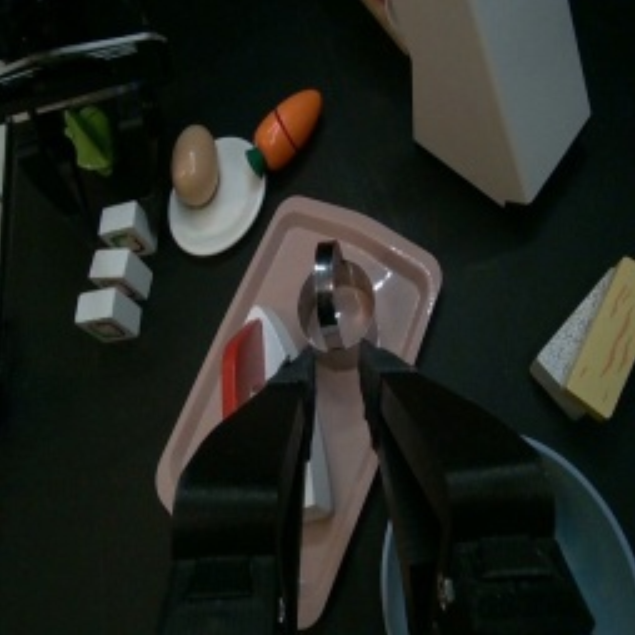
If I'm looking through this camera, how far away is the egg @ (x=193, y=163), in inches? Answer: Around 15.6 inches.
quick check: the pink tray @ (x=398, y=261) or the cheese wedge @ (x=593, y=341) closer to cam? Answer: The cheese wedge.
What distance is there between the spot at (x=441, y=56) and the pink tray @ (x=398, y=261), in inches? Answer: Around 4.5 inches.
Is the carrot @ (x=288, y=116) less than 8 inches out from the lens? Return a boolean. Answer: False
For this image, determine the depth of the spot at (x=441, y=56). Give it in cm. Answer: Around 27.5 centimetres.
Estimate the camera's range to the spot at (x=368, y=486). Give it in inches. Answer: Around 10.5 inches.
